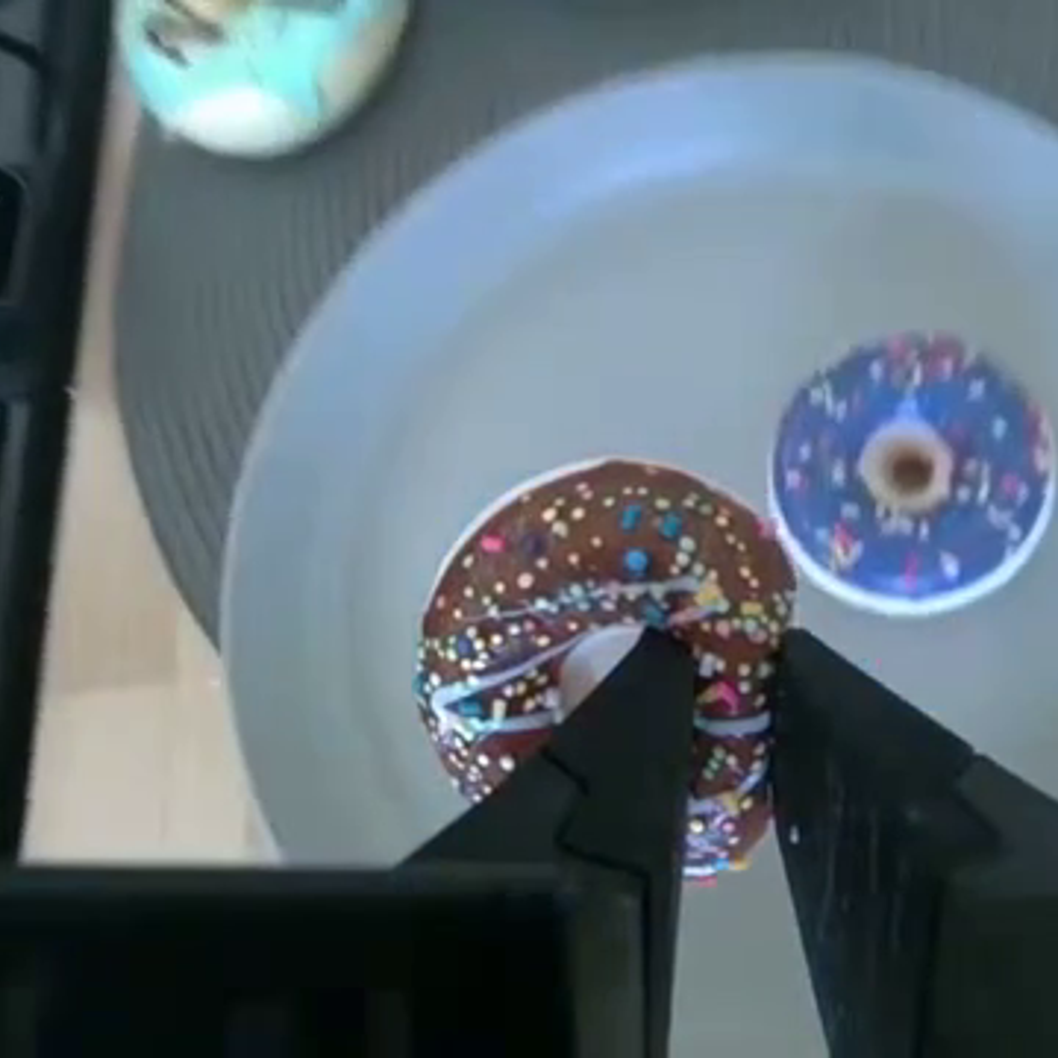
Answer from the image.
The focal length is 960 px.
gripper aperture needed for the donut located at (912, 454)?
5 cm

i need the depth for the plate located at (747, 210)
20 cm

